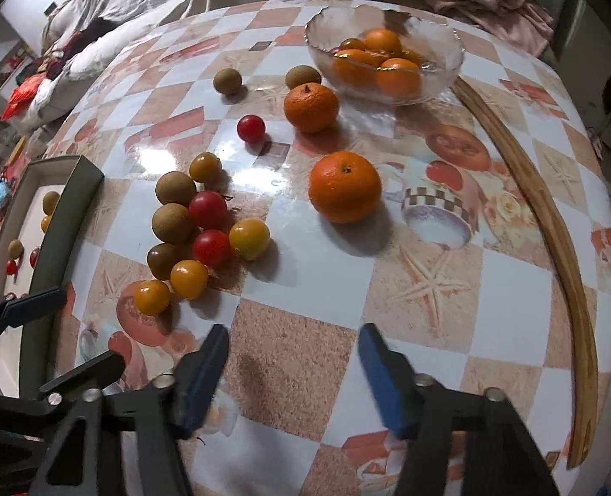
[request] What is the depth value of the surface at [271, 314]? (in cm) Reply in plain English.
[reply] The surface at [271, 314] lies at roughly 13.4 cm from the camera.
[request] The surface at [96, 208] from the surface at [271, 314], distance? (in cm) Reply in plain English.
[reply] Straight-line distance, the surface at [96, 208] to the surface at [271, 314]: 19.0 cm.
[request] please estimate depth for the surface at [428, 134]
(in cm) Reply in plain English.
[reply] The z-distance from the camera to the surface at [428, 134] is 15.9 cm.
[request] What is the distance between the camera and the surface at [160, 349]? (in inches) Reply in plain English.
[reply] The estimated depth of the surface at [160, 349] from the camera is 5.2 in.
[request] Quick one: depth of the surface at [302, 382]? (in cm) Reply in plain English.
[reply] The surface at [302, 382] sits 12.0 cm from the camera.
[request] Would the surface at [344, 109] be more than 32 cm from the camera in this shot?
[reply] No.
